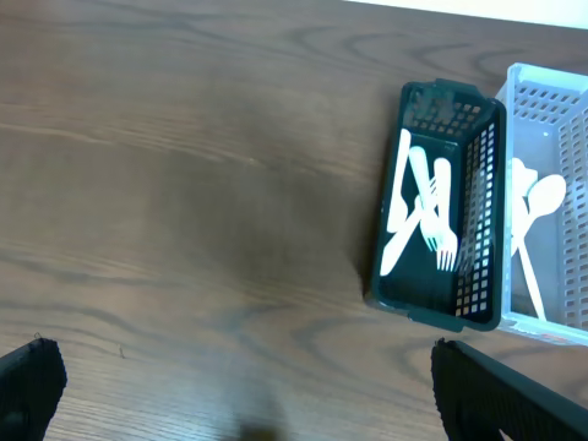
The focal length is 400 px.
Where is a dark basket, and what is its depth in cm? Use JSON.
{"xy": [479, 233], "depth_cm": 45.9}
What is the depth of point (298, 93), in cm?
60.0
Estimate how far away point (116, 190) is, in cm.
54.3
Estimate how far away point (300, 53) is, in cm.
62.9
